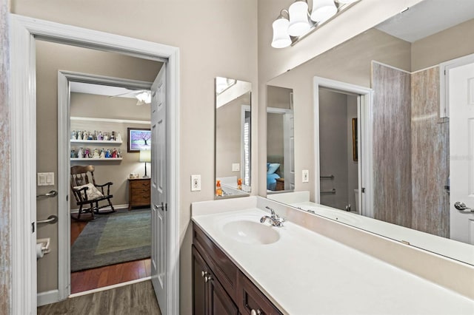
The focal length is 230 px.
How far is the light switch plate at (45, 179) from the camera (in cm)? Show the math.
Opposite edges: (37, 179), (54, 179)
Physical span ≈ 15.4 cm
Span in the image = 54 - 37 = 17 px
Depth = focal length × physical span / span in the image = 230 × 15.4 / 17 = 208.4 cm
